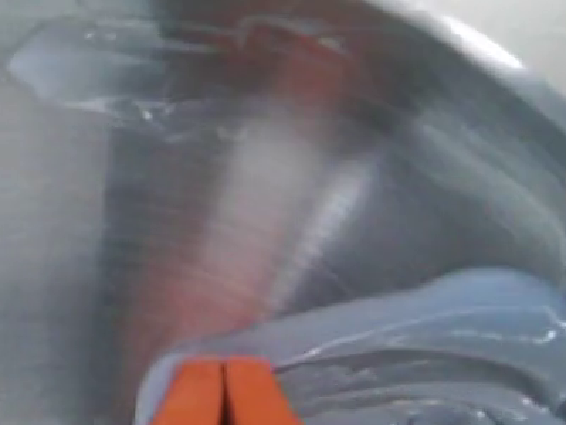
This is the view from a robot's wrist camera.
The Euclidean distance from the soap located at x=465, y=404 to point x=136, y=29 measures 9 centimeters.
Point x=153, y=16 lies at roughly 11 centimeters from the camera.
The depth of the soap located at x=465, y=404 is 13 centimeters.
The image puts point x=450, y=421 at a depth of 13 centimeters.
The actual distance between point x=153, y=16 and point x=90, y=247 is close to 4 centimeters.
